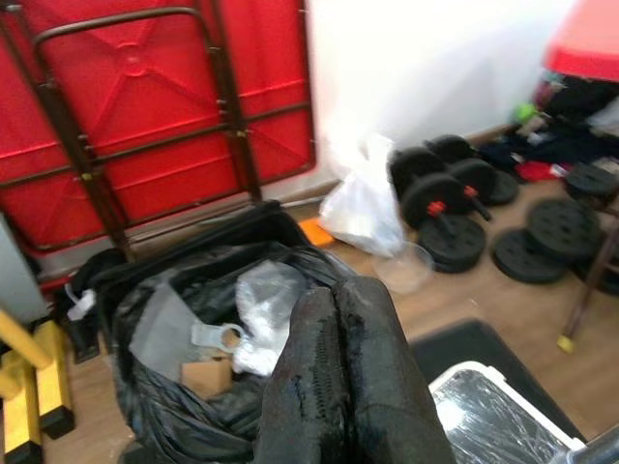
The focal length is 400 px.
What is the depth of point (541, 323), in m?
1.021
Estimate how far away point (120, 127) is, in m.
0.951
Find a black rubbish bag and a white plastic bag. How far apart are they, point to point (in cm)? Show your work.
Black rubbish bag: at (181, 427), depth ≈ 67.2 cm
White plastic bag: at (360, 210), depth ≈ 120.4 cm
Difference across the image ≈ 54.6 cm
Depth difference = 120.4 − 67.2 = 53.2 cm
Straight-line distance = √(difference across the image² + depth difference²) = √(54.6² + 53.2²) = 76.2 cm
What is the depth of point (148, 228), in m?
1.133
